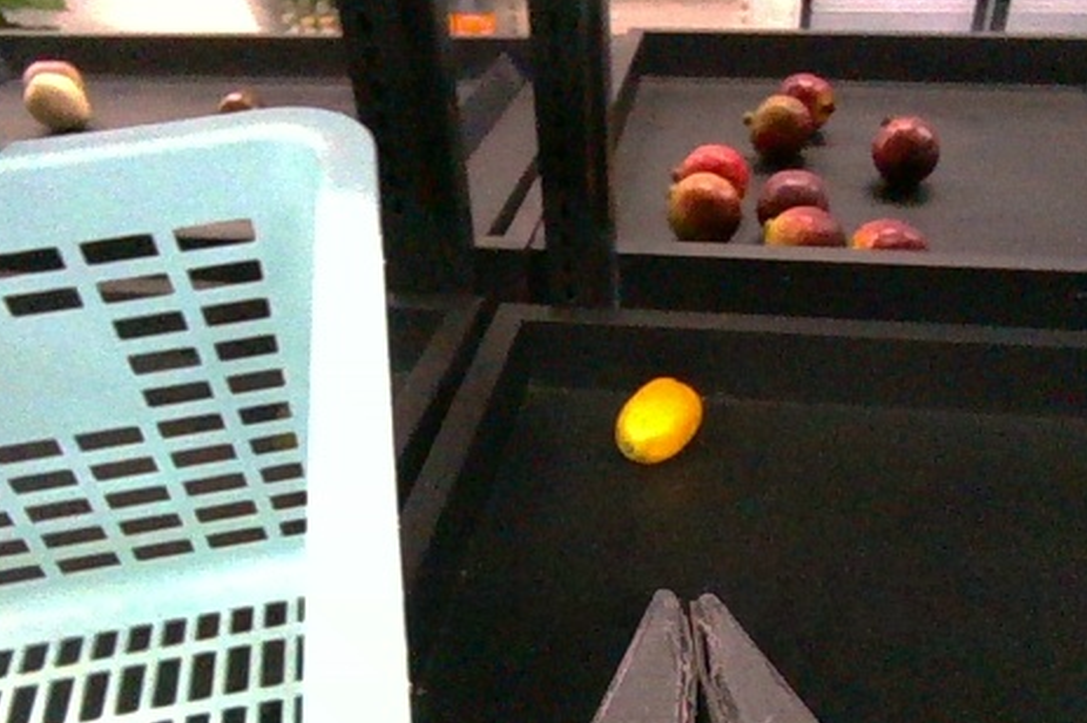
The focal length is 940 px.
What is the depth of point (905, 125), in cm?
108.4
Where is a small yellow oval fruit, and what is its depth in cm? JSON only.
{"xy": [656, 419], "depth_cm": 75.1}
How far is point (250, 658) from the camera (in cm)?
37.4
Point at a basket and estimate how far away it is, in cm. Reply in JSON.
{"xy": [142, 454], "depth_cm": 35.9}
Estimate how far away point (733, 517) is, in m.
0.70
